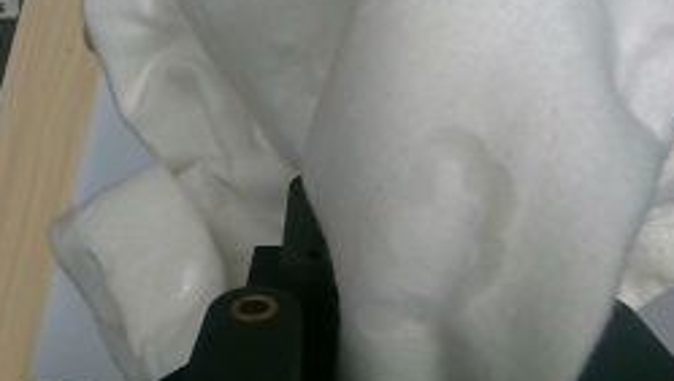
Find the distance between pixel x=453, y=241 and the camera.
69 mm

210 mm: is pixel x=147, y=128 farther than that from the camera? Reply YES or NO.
NO

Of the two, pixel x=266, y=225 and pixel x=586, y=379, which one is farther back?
pixel x=266, y=225

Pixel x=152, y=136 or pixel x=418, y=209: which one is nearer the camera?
pixel x=418, y=209

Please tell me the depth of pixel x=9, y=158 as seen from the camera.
488 mm

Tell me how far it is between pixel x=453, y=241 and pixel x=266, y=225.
85 mm

